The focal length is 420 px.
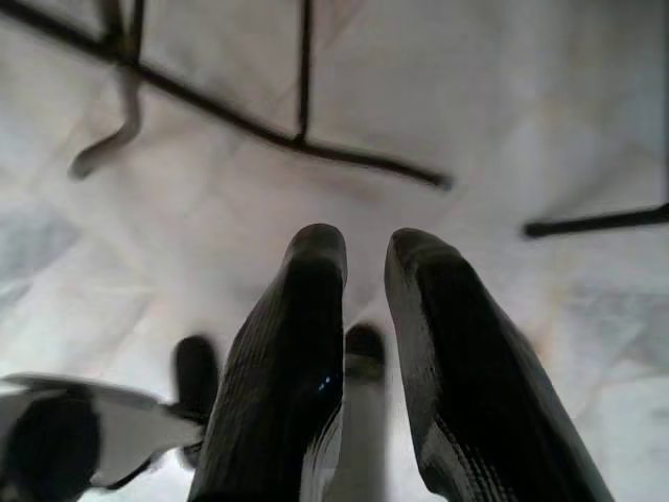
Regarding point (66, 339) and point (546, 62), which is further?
point (546, 62)

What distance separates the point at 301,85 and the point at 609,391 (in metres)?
0.625

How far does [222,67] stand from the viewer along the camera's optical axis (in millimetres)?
802

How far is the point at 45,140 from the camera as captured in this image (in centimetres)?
80.2

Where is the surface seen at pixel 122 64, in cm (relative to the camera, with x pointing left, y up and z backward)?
(18.8, 15.9, -36.9)

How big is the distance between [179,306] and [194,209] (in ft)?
0.536

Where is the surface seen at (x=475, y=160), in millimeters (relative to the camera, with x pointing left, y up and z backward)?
(-231, 141, -700)

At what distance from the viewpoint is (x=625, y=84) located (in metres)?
0.822

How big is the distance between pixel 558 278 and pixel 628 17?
2.011 ft

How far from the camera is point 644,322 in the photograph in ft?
1.990

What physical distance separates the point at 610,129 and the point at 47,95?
107.8 centimetres

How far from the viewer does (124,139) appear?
58.3cm

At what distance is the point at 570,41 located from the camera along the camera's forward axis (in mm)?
841

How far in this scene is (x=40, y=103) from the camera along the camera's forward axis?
82.2 centimetres

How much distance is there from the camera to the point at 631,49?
84.0cm

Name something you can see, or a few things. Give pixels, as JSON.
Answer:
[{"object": "pale floor", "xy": [502, 115]}]

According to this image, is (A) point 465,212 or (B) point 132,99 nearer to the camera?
(B) point 132,99
